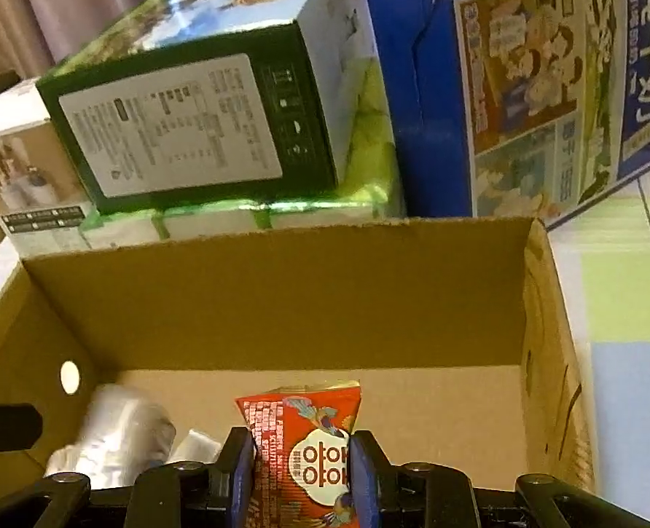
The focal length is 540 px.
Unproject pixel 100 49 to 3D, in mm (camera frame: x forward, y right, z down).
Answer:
(350, -159, -159)

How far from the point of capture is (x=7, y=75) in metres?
1.39

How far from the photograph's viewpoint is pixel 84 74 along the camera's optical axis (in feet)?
1.09

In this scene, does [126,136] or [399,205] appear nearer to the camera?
[126,136]

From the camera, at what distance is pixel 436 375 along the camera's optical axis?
1.179 feet

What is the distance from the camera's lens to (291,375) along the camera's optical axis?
0.38m

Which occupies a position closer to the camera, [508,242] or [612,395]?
[508,242]

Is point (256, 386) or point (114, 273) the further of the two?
point (256, 386)

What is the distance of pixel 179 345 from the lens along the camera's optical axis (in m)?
0.38

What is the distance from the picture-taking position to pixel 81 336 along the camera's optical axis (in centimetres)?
38.5

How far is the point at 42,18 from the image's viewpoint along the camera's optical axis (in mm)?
1288

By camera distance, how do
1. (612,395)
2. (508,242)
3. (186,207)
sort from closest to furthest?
(508,242), (612,395), (186,207)

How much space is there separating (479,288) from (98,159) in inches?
11.19

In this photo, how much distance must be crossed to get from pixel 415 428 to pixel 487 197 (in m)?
0.17

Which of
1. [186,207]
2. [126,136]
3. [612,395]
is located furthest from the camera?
[186,207]

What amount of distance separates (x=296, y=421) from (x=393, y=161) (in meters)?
0.31

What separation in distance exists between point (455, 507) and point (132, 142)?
351 millimetres

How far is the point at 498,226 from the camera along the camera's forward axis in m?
0.27

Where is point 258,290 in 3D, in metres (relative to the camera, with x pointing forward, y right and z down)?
(0.329, -0.040, 0.016)

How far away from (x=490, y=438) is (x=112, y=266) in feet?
0.86

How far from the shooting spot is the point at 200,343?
375 mm

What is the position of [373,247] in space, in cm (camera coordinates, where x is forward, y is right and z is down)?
(29.4, 2.6, -0.9)

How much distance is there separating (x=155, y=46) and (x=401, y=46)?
16.0 centimetres
